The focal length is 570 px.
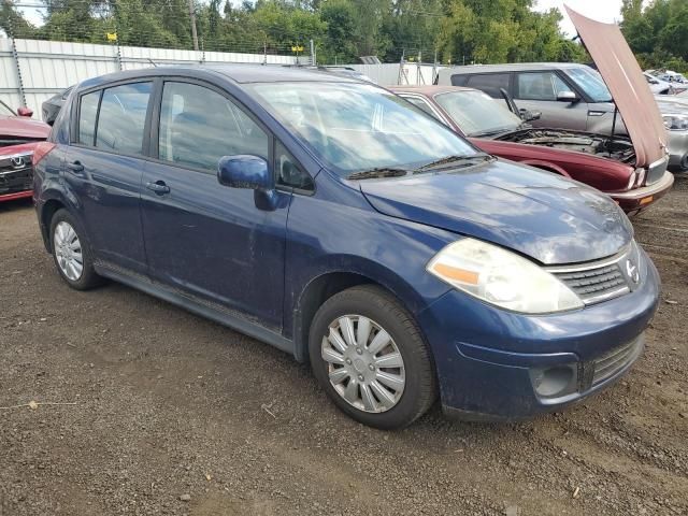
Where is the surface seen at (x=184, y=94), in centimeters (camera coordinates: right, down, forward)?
(-98, -101, 352)

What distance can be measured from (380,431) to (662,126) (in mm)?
5309

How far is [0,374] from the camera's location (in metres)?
3.35

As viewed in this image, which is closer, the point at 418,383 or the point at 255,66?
the point at 418,383

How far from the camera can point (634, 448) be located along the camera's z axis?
2.62m

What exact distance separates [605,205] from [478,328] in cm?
125

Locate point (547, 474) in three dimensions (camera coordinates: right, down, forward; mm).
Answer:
(877, 932, 2465)

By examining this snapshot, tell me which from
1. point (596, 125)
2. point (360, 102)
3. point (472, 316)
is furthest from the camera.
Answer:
point (596, 125)

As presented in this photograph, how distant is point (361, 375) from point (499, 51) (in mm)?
34479

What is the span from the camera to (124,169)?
3797mm

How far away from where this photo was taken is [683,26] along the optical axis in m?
49.5

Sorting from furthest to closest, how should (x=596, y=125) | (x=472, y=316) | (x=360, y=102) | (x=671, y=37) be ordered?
(x=671, y=37), (x=596, y=125), (x=360, y=102), (x=472, y=316)

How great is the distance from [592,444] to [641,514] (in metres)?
0.45

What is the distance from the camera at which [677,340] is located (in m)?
3.64

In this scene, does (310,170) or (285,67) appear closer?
(310,170)

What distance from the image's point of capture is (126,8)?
4172 centimetres

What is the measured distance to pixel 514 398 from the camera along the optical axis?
2367 mm

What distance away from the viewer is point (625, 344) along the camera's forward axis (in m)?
2.53

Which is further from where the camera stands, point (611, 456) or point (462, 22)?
point (462, 22)

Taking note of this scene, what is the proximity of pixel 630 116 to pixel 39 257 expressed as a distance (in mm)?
5842

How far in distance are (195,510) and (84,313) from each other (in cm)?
243

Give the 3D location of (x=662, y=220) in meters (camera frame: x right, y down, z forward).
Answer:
(3.71, -0.43, 6.66)

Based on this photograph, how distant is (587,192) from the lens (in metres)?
3.15
